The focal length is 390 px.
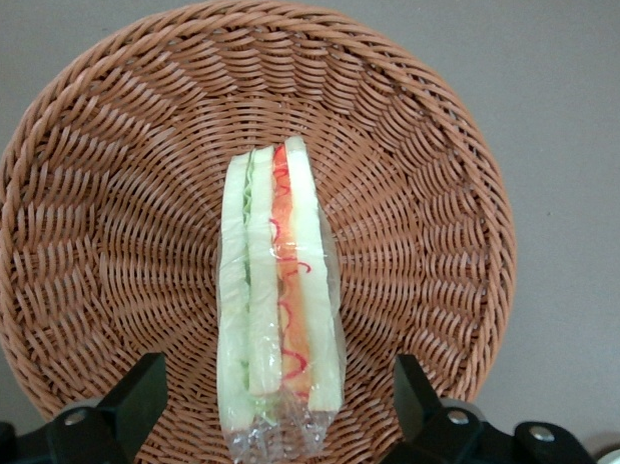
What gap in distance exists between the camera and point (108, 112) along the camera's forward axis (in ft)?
0.720

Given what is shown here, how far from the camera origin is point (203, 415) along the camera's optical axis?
26.5cm

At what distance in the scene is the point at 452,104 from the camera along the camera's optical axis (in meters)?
0.204

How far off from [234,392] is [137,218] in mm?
151

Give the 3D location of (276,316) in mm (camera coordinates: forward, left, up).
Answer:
(161, 14, -35)

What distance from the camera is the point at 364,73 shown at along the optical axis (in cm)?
21.2

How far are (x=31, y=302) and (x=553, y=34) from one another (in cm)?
36.8

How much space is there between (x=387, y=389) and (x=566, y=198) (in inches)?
7.22

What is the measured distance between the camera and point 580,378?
0.289 m

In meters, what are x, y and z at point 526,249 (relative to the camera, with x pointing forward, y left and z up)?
(0.275, -0.155, -0.013)

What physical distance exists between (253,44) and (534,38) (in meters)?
0.187

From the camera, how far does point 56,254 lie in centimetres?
23.5

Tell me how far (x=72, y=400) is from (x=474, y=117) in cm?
31.1

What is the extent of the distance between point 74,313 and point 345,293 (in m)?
0.172

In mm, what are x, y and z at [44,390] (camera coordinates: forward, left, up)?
(221, 152, -91)

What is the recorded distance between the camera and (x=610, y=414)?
29.3 centimetres

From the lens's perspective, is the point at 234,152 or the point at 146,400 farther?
the point at 234,152

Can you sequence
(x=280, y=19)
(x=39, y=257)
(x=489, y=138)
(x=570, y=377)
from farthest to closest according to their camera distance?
1. (x=570, y=377)
2. (x=489, y=138)
3. (x=39, y=257)
4. (x=280, y=19)

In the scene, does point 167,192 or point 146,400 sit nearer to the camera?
point 146,400

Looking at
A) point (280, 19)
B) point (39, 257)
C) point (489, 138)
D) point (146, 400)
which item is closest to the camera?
point (146, 400)

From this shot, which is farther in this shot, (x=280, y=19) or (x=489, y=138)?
(x=489, y=138)

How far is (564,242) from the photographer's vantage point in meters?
0.276

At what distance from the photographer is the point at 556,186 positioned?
0.270m
